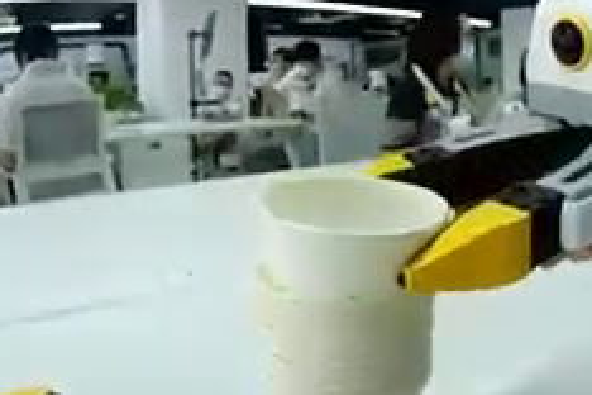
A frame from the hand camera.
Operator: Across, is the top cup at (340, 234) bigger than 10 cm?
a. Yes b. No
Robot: b. No
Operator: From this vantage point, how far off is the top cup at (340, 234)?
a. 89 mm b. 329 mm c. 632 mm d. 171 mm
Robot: d. 171 mm
